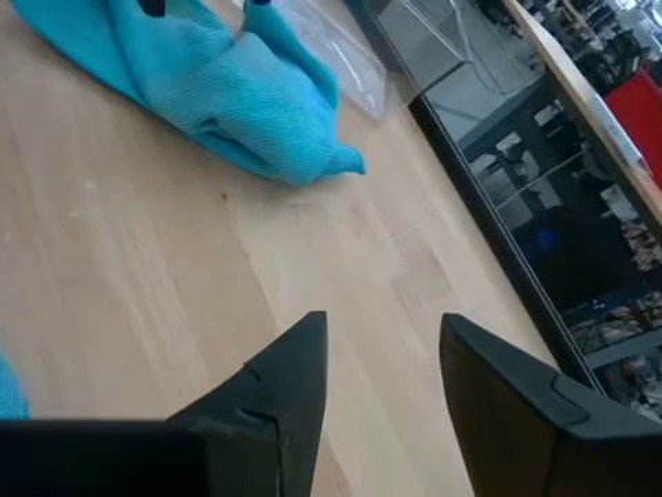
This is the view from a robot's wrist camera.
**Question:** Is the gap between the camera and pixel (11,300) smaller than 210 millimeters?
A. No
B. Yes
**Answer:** B

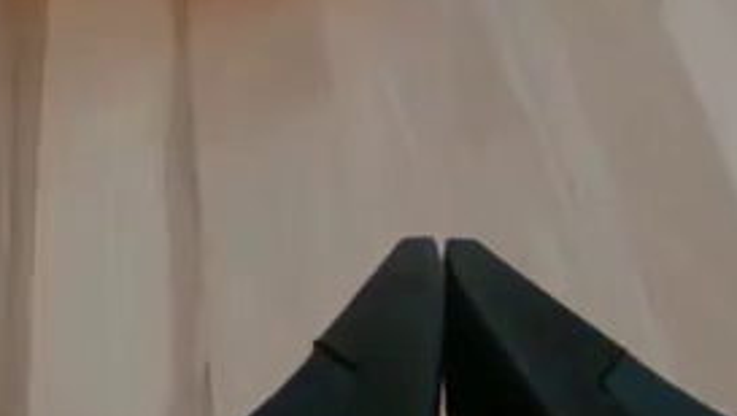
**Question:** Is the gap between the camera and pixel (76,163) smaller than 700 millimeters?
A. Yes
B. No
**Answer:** A

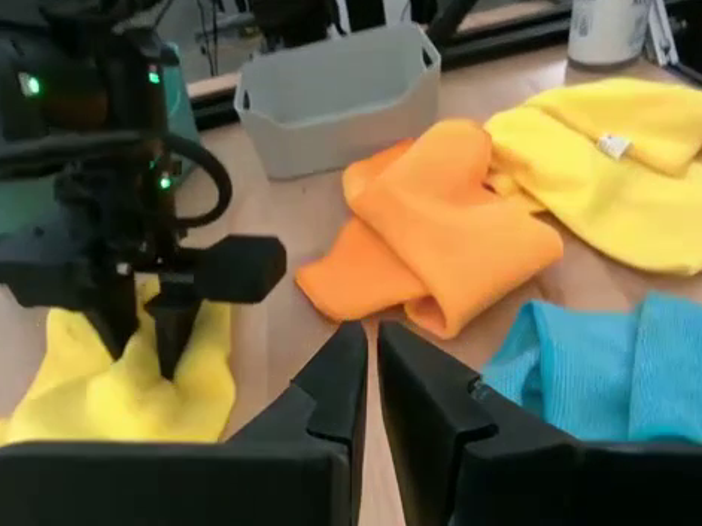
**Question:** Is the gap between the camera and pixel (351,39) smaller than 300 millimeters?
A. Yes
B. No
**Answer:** B

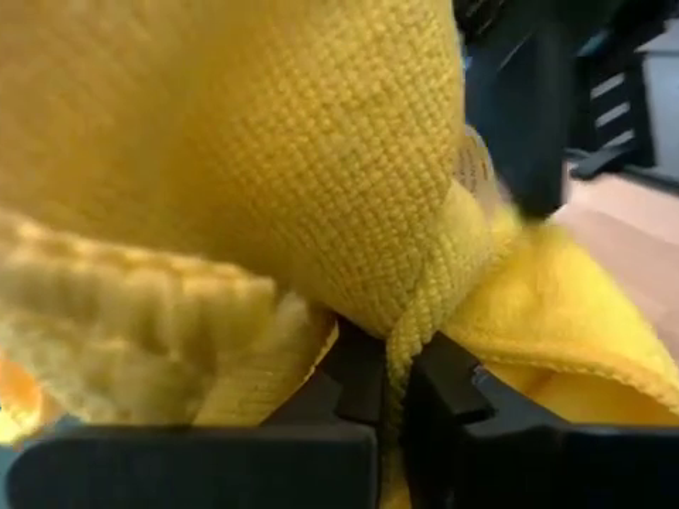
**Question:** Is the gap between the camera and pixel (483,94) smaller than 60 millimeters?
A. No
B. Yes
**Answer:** A

